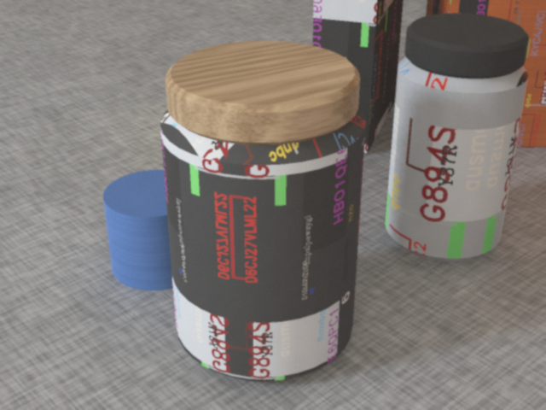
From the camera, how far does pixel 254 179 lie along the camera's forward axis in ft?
0.88

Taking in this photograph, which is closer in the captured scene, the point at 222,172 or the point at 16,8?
the point at 222,172

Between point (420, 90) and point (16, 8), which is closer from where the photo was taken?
point (420, 90)

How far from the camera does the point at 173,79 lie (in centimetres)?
28.0

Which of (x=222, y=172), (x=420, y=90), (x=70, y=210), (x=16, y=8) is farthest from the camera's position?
(x=16, y=8)

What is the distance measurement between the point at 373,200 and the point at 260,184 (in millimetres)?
195

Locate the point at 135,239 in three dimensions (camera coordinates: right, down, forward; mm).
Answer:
(-64, 16, 362)

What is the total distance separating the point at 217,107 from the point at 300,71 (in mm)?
42

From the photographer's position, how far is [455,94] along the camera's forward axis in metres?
0.35

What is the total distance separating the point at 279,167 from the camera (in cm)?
26.6

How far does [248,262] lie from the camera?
285mm

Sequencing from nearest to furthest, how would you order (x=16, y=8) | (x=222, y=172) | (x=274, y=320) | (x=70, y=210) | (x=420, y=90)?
(x=222, y=172), (x=274, y=320), (x=420, y=90), (x=70, y=210), (x=16, y=8)

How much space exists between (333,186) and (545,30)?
0.862 ft

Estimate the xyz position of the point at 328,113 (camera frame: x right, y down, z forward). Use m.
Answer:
(0.019, -0.032, 0.267)

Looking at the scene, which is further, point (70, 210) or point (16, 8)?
point (16, 8)

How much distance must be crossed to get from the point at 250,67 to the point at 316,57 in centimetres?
2.7

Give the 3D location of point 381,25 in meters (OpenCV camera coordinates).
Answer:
(0.067, -0.111, 0.481)

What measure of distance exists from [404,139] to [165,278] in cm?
13.3

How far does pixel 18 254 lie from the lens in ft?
1.33

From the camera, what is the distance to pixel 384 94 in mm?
531

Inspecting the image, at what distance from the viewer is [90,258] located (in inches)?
15.77

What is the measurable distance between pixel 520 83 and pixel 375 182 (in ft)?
0.44

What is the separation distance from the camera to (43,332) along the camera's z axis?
1.144 feet
